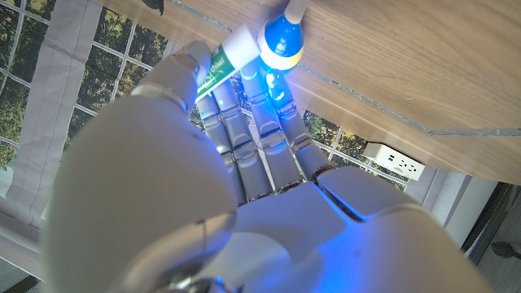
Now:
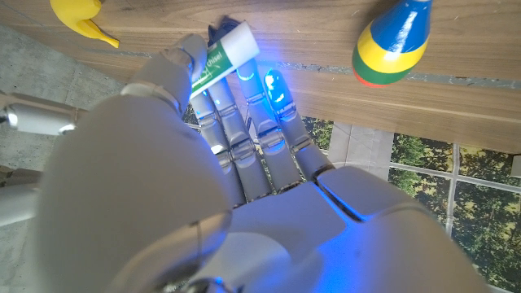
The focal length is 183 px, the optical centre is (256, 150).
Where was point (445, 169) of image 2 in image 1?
[329, 144]
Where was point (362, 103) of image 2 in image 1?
hidden
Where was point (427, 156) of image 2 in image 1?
[322, 133]
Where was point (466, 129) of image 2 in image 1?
[344, 119]
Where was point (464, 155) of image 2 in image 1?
[343, 137]
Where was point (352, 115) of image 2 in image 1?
hidden
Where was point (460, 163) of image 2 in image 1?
[339, 141]
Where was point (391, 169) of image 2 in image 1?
hidden
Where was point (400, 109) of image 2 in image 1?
[306, 92]
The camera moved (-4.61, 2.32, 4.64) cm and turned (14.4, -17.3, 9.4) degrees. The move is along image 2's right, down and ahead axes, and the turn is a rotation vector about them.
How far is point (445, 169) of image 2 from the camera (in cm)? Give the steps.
Match in image 1: (329, 144)
Lens distortion: small
Without the rotation = (329, 144) rotated by (-14.4, 17.3, -9.4) degrees = (408, 174)
Shift in x = 408 - 445 = -37 px
Pixels from centre = 408 - 256 = 152 px
Depth = (focal length × move right - pixels from centre × move ahead) / shift = (183 × (-4.61) - 152 × 4.64) / (-37) = (-843.63 - 705.28) / (-37) = -1548.91 / (-37) = 41.9 cm
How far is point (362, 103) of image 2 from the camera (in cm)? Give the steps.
Match in image 1: hidden, so can't triangulate
Estimated depth ≈ 36.3 cm
